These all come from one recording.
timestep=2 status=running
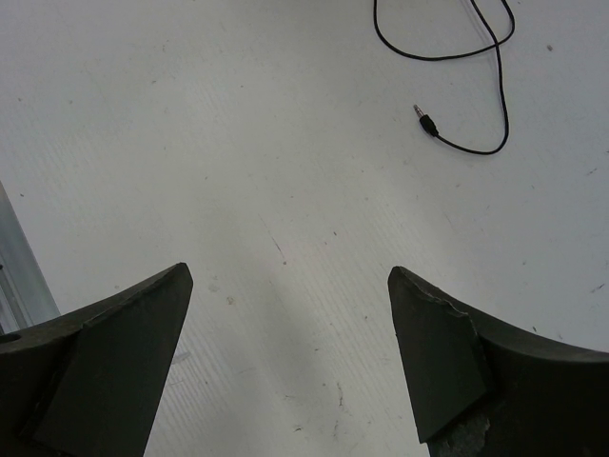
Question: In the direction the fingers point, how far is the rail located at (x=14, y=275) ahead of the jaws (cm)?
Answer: 5.9

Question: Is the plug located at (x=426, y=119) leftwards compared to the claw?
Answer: No

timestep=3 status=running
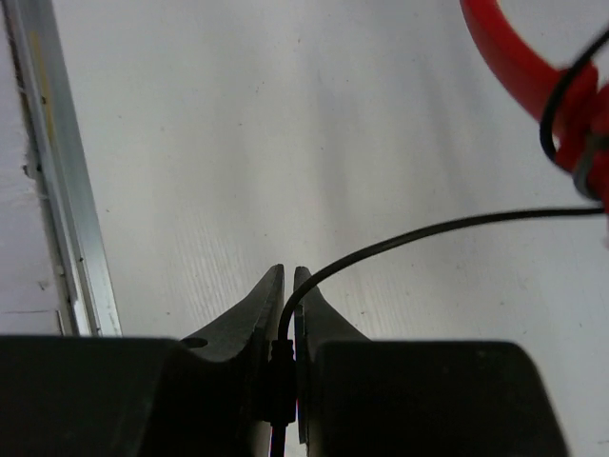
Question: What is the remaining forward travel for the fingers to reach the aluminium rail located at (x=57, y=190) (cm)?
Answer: 14.3

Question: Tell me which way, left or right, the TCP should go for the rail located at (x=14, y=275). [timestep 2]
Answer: left

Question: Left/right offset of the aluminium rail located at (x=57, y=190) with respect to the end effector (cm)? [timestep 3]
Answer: left by 20.4

